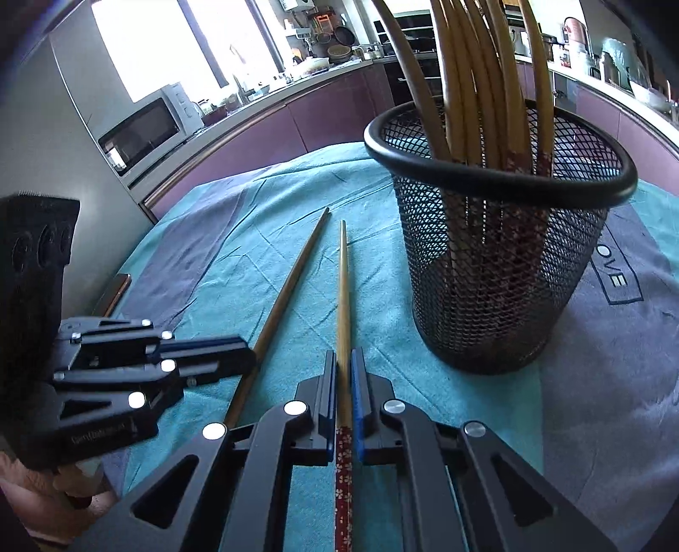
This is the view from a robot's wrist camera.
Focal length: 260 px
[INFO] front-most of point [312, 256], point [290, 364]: point [290, 364]
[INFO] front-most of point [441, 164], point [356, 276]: point [441, 164]
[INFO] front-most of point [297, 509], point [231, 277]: point [297, 509]
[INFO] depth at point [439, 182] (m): 0.046
